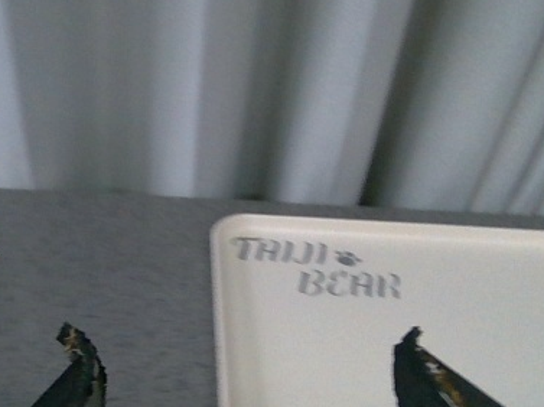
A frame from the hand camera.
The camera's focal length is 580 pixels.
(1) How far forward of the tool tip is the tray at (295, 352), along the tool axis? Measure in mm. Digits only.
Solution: 220
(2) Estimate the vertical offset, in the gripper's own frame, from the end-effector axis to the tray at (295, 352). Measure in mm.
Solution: 188 down
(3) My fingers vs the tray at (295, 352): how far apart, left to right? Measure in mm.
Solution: 64 right
